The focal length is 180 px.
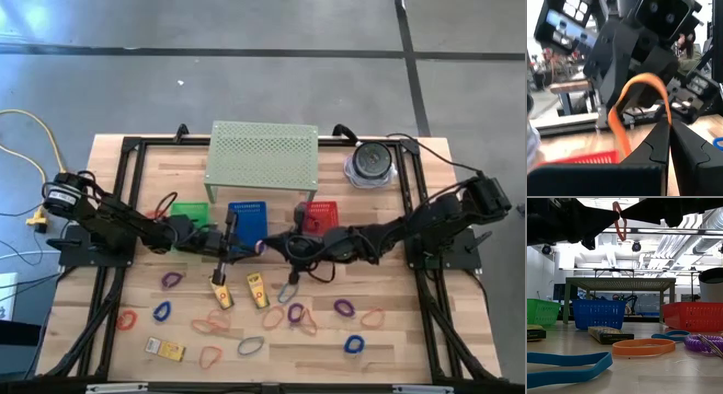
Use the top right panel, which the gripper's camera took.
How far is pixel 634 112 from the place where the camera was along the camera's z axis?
64.4 cm

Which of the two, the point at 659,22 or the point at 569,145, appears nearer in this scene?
the point at 659,22

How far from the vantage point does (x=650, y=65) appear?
14.8 cm

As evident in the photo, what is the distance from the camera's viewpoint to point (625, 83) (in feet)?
0.38

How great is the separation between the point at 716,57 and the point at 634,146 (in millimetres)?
382

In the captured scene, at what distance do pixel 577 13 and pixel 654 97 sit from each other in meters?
0.11

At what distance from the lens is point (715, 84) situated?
170 mm

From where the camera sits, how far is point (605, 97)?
4.54 inches

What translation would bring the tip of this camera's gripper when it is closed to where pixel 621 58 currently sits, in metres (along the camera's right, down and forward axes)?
(-0.030, -0.049, 0.027)

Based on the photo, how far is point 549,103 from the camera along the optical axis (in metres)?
3.20

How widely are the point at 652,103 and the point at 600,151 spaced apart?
0.35 m

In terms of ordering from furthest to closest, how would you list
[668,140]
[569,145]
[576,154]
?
1. [569,145]
2. [576,154]
3. [668,140]

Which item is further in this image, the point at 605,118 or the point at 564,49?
the point at 605,118

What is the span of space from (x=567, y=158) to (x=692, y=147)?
1.122 feet

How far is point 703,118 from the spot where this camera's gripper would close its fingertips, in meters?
0.52

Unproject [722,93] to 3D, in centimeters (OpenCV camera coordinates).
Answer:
(32.3, -1.6, 54.6)

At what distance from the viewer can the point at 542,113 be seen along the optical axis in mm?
2874

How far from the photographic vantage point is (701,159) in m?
0.06

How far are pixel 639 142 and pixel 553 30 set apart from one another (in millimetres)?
377

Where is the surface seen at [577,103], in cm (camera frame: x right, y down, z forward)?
(-48.5, 6.0, 193.3)

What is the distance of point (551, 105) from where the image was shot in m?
3.13

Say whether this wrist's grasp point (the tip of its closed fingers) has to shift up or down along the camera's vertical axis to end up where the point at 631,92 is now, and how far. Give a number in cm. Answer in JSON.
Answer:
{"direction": "up", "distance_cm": 2.4}

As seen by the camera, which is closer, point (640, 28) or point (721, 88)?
point (640, 28)

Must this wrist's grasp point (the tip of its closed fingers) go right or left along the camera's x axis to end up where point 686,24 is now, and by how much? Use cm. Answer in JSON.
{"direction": "right", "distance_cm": 3.3}

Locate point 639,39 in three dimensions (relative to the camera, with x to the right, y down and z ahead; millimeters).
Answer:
(15, -56, 169)

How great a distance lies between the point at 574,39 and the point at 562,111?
1907 millimetres

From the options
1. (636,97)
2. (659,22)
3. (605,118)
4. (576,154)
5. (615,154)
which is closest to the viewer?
(636,97)
